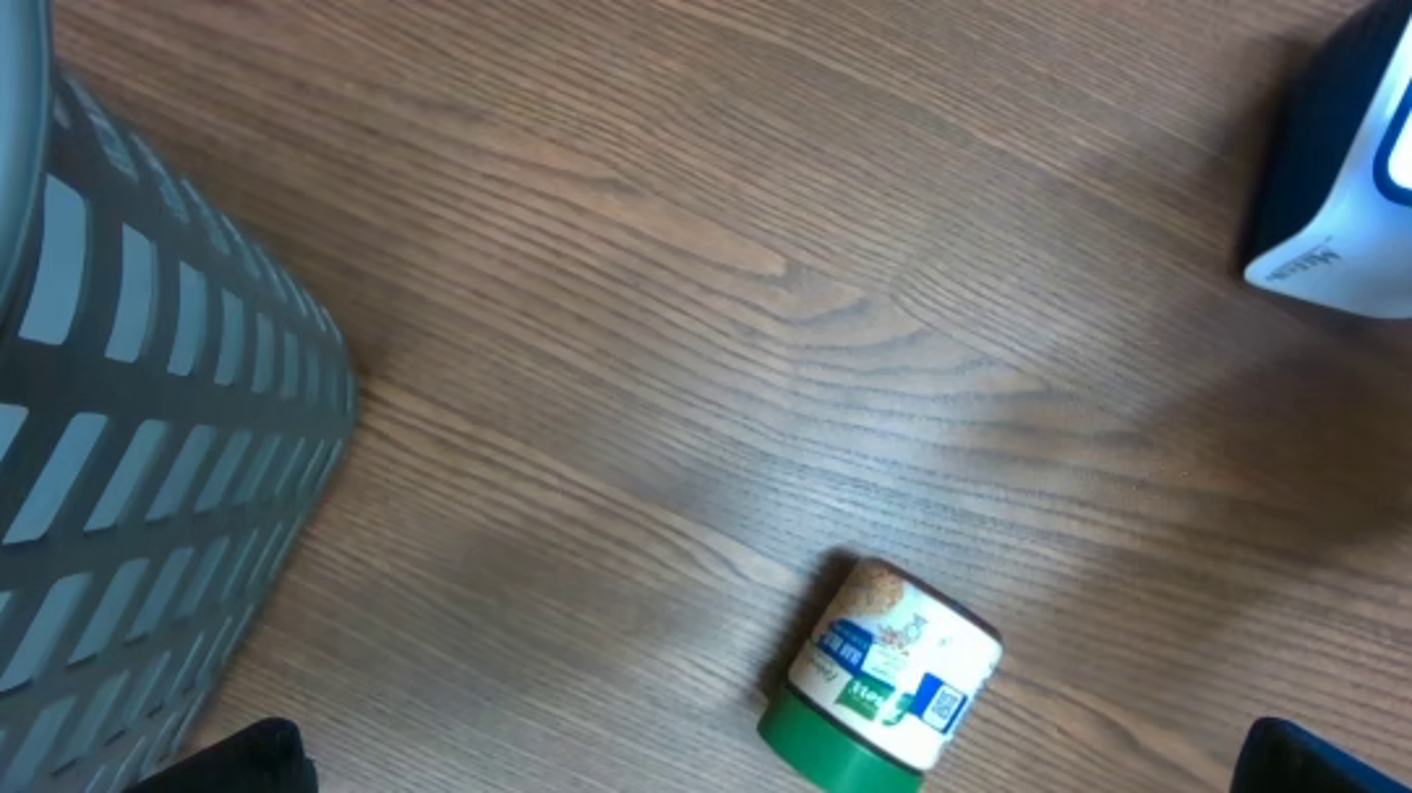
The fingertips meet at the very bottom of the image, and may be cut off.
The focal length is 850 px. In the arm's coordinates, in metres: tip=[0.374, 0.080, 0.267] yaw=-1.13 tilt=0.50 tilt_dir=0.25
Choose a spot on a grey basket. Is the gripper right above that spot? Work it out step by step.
Grey basket: at (129, 408)
Where the gripper would land: (660, 569)
Gap right in the image: about -0.106 m
Gap up in the image: about 0.047 m
Image right, in the arm's axes = (cos(yaw), sin(yaw)) = (cos(-1.13), sin(-1.13)) = (0.427, -0.904)
Image up, in the arm's axes = (-sin(yaw), cos(yaw)) = (0.904, 0.427)
Move = gap right * image right + gap up * image up = -0.106 * (0.427, -0.904) + 0.047 * (0.904, 0.427) = (-0.003, 0.116) m
Target = tip + move = (0.374, 0.080) + (-0.003, 0.116) = (0.371, 0.196) m
Length of the move = sqrt((-0.003)^2 + 0.116^2) = 0.116 m
Lined up (within 0.02 m)? 0.116 >= 0.02, so no
